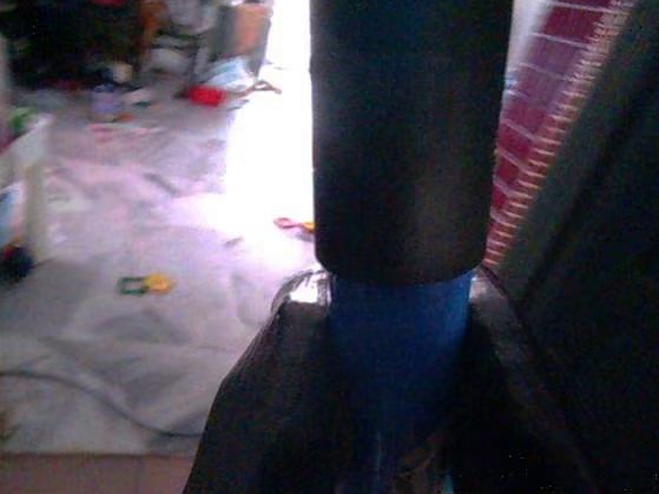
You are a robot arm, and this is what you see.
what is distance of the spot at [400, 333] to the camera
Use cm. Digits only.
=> 6
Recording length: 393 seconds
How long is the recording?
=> The recording is 393 seconds long.
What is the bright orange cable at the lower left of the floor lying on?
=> The cable is dark grey, not orange; it lies on the pale floor.
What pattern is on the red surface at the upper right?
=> Pale lines in a brick-like grid
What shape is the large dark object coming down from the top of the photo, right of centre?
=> It is shaped like a cylinder.
